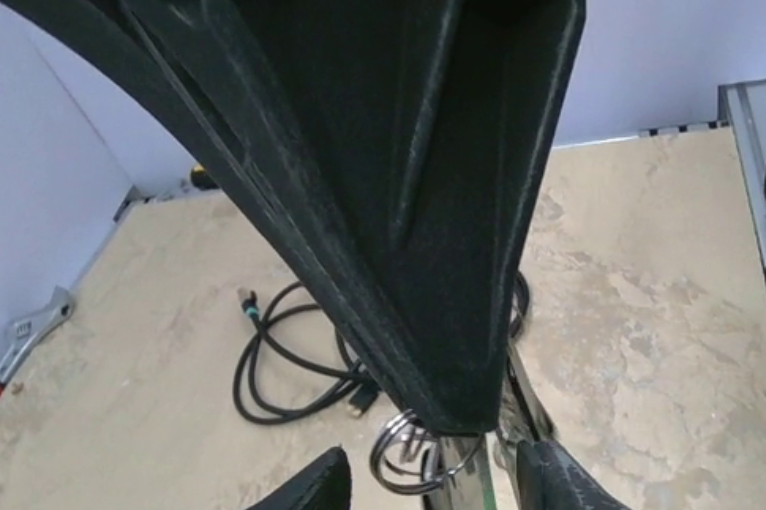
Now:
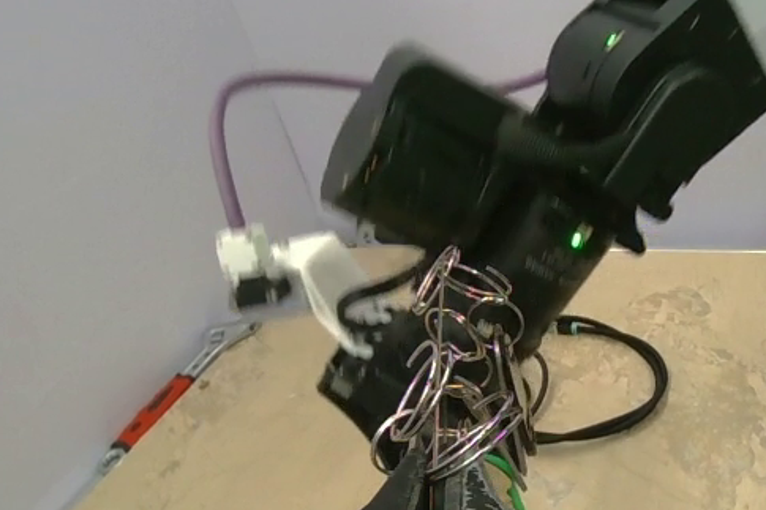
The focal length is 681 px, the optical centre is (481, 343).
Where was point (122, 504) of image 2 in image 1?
out of view
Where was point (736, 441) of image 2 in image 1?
[607, 347]
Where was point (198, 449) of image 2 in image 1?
[22, 466]
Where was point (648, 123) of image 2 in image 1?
moved
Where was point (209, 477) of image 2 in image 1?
[41, 496]
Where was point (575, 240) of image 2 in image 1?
moved
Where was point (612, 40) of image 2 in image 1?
moved
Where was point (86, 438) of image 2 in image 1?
out of view
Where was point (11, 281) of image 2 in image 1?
out of view
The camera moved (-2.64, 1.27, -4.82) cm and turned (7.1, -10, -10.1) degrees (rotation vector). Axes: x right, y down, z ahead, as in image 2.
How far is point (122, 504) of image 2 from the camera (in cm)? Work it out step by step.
Match in image 1: out of view, so can't triangulate
Estimated depth ≈ 64.0 cm
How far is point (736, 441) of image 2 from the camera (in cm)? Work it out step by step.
Match in image 1: (607, 347)
Lens distortion: small
With the camera's turn undone = (607, 347) rotated by (-7.1, 10, 10.1) degrees = (726, 468)
Parallax in y = 468 - 441 = 27 px
Pixels from centre = 468 - 343 = 125 px
Depth = (focal length × move down - pixels from centre × move ahead) / parallax = (681 × 1.27 - 125 × (-4.82)) / 27 = (864.87 - (-602.5)) / 27 = 1467.37 / 27 = 54.3 cm
